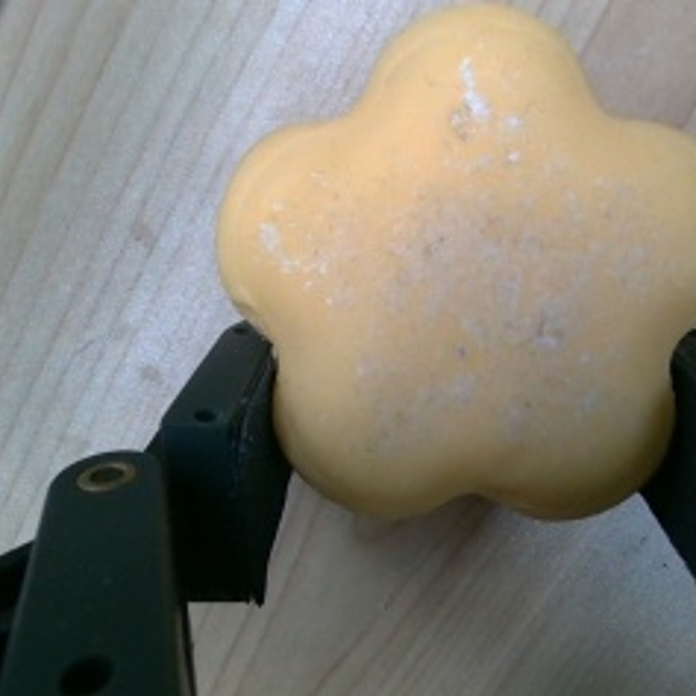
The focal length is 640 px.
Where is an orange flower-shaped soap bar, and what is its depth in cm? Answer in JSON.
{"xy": [483, 239], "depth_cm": 6.2}
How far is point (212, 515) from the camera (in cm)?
6.8
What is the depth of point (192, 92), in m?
0.10
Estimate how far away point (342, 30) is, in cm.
10.0
